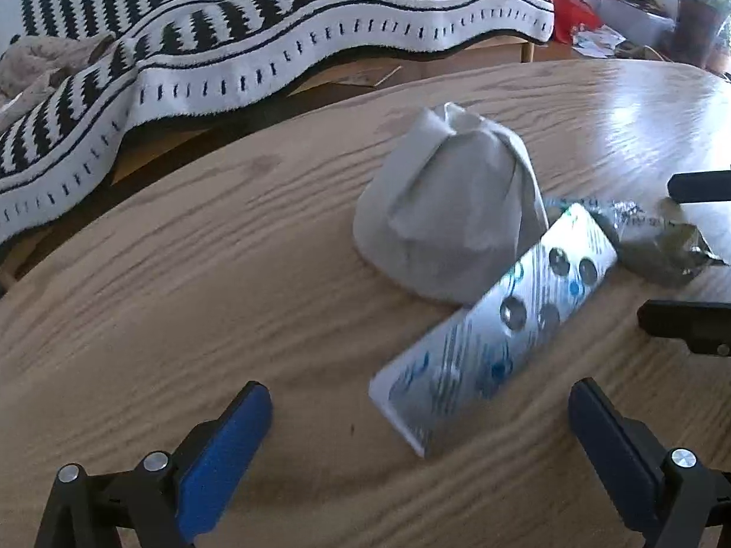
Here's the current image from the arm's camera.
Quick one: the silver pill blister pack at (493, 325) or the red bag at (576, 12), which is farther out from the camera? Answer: the red bag
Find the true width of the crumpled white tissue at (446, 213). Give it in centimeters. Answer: approximately 5.7 cm
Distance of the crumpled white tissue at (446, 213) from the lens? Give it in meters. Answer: approximately 0.111 m
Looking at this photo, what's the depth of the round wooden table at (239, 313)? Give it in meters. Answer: approximately 0.136 m
